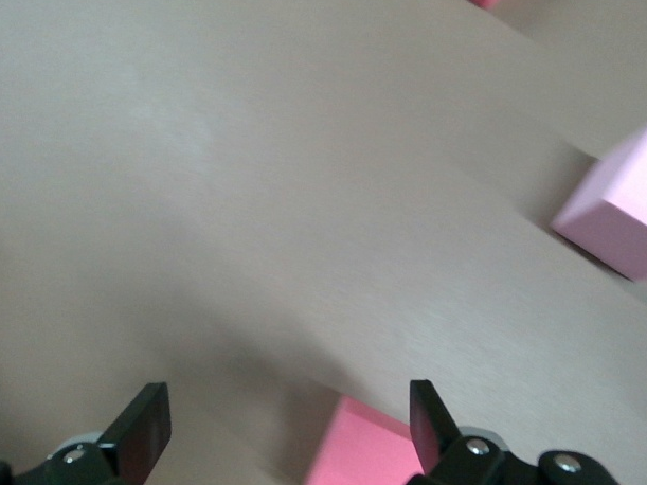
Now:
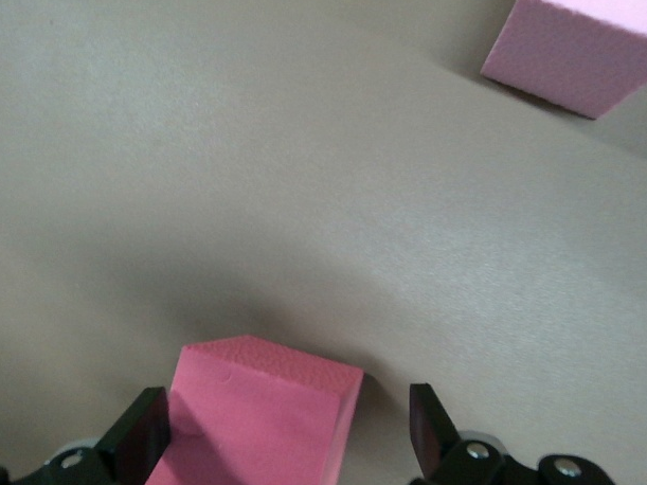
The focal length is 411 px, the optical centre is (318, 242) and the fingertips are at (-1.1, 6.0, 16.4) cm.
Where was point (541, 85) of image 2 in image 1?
[598, 249]
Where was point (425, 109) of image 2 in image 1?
[506, 245]
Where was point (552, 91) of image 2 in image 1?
[605, 255]
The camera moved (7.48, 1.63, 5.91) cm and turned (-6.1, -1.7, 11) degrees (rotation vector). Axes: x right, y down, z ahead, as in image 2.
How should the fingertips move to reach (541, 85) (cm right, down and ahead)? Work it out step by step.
In image 1: (598, 249)
Lens distortion: small
Corrected for the turn = (598, 249) rotated by (6.1, 1.7, -11) degrees = (611, 148)
Parallax in x = 611 - 541 = 70 px
Pixels from centre = 611 - 318 = 293 px
Depth = (focal length × move right - pixels from centre × move ahead) / parallax = (411 × 7.48 - 293 × 5.91) / 70 = (3074.28 - 1731.63) / 70 = 1342.65 / 70 = 19.2 cm
Right of the camera ≈ 10.6 cm
Down from the camera ≈ -7.4 cm
Offset = (right, down, depth) - fingertips = (10.6, -7.4, 19.2) - (-1.1, 6.0, 16.4) = (11.7, -13.4, 2.8) cm
Would closing now pinch that exact spot? no
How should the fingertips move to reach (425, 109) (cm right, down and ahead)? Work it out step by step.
In image 1: (506, 245)
Lens distortion: small
Corrected for the turn = (506, 245) rotated by (6.1, 1.7, -11) degrees = (516, 163)
Parallax in x = 516 - 425 = 91 px
Pixels from centre = 516 - 318 = 198 px
Depth = (focal length × move right - pixels from centre × move ahead) / parallax = (411 × 7.48 - 198 × 5.91) / 91 = (3074.28 - 1170.18) / 91 = 1904.1 / 91 = 20.9 cm
Right of the camera = (x - centre x) × depth / focal length = (425 - 318) × 20.9 / 411 = 5.4 cm
Down from the camera = (y - centre y) × depth / focal length = (109 - 242) × 20.9 / 411 = -6.8 cm
Offset = (right, down, depth) - fingertips = (5.4, -6.8, 20.9) - (-1.1, 6.0, 16.4) = (6.5, -12.8, 4.5) cm
Would closing now pinch that exact spot? no
